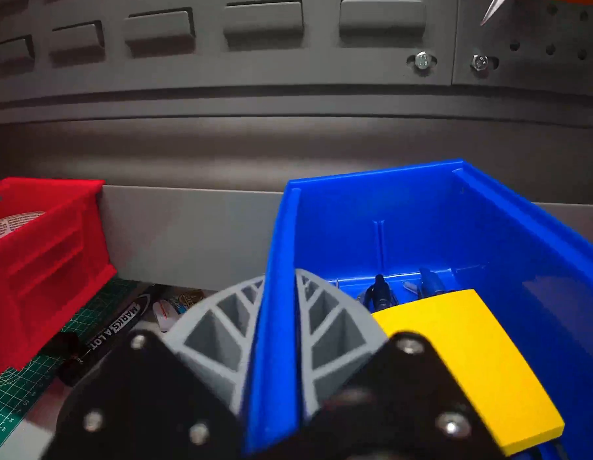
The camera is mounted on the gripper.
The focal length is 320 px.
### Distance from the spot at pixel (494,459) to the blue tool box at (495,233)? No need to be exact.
0.13 m

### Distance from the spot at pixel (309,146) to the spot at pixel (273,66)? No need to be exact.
0.12 m

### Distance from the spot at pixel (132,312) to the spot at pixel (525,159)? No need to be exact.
0.37 m

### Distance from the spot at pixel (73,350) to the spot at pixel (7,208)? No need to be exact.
0.14 m

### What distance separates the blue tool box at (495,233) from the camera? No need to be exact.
0.15 m

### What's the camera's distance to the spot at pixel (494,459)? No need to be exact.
0.05 m

